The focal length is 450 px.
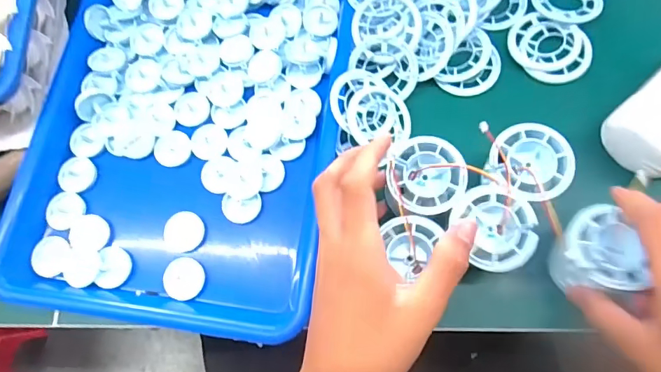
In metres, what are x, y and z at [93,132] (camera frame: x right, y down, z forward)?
(-0.205, -0.046, 0.395)

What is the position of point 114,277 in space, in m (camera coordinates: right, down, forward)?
(-0.173, 0.073, 0.363)

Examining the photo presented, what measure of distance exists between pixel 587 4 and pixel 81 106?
43.8cm

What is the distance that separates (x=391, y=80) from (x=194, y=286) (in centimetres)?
23.2

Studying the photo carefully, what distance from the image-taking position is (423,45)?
15.13 inches

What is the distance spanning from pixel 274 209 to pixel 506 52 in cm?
23.8

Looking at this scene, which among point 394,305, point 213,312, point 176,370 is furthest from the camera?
point 176,370

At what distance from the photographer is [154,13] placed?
417 millimetres

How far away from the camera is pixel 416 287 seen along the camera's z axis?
25.3 centimetres

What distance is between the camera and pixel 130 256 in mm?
369

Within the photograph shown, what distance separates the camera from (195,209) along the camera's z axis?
0.370 metres

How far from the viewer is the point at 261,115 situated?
15.09 inches

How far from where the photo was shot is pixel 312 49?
15.46 inches

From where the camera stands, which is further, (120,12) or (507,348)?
(507,348)

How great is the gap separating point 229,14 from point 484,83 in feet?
0.769

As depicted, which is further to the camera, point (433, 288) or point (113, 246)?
point (113, 246)

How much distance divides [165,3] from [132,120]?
114 mm

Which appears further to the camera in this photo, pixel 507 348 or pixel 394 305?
pixel 507 348

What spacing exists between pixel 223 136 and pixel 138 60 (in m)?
0.113

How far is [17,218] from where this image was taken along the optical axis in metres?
0.361

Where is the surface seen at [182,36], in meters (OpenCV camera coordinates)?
(-0.133, -0.134, 0.409)

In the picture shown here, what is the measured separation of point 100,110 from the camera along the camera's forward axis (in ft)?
1.280

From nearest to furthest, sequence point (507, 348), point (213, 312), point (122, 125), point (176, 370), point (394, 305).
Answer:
point (394, 305) < point (213, 312) < point (122, 125) < point (507, 348) < point (176, 370)
